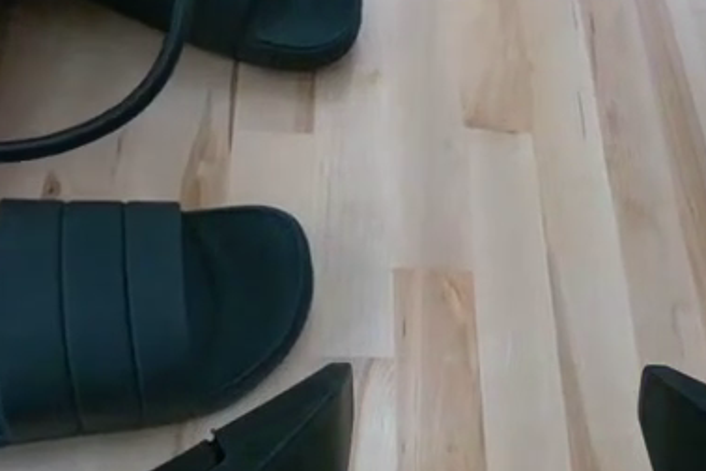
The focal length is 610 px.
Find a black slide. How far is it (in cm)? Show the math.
Pixel: (99, 326)
Endpoints: (50, 201), (86, 432)
Apparent span = √((86 - 50)² + (432 - 201)²) = 234 px
Physical span ≈ 9.3 cm
Distance from the camera = focal length · physical span / apparent span = 610 · 9.3 / 234 = 24.2 cm
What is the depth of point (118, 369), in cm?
23.1
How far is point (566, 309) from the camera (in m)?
0.342
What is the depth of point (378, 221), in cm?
33.7
